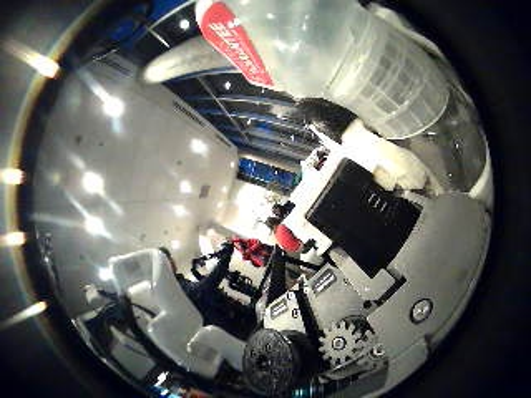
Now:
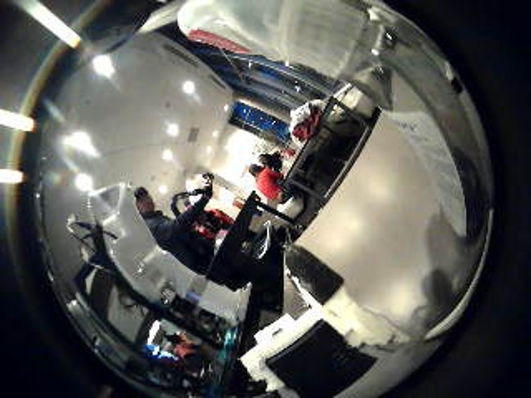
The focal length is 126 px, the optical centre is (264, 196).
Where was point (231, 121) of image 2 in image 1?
[238, 177]
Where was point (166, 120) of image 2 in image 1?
[178, 176]
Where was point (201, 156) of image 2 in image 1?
[213, 211]
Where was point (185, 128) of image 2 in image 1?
[196, 185]
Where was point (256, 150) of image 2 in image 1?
[265, 201]
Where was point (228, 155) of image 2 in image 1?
[238, 209]
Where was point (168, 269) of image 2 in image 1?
[222, 346]
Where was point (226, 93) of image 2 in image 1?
[231, 150]
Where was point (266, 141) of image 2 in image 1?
[274, 192]
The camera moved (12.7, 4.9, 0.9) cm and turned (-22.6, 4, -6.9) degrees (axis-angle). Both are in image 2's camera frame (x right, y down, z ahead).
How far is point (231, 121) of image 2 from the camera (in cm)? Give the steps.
In image 1: (238, 177)
Lens distortion: too large to triangulate
Depth by eye: about 633.1 cm
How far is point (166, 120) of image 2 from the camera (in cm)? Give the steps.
In image 1: (178, 176)
Lens distortion: too large to triangulate
Depth by eye: about 283.0 cm
